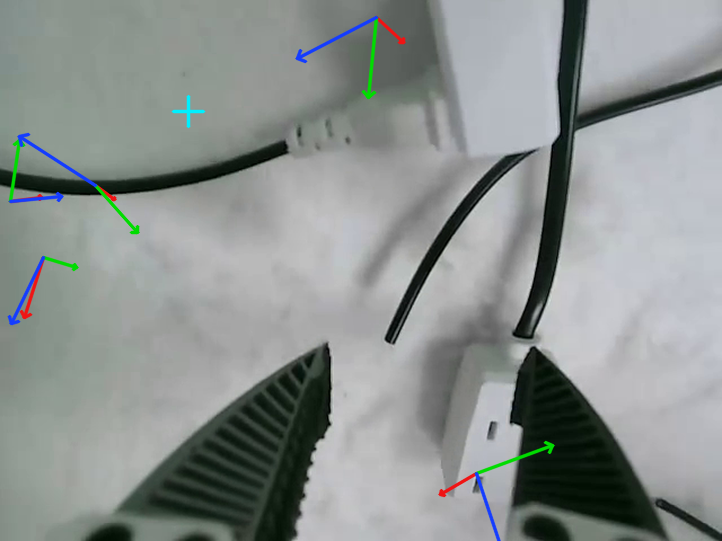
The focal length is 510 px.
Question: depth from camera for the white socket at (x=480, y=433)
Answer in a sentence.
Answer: The white socket at (x=480, y=433) sits about 157 millimeters away.

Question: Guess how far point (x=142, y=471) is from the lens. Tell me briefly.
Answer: 192 millimeters.

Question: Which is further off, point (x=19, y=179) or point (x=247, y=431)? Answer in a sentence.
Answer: Point (x=19, y=179) is further.

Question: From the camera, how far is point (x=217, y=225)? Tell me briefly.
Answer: About 143 millimeters from the camera.

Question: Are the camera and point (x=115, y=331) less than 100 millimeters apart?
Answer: no

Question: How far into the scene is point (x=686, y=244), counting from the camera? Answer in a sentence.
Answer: I'd say 141 millimeters.

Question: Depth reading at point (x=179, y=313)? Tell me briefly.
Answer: Maybe 157 millimeters.

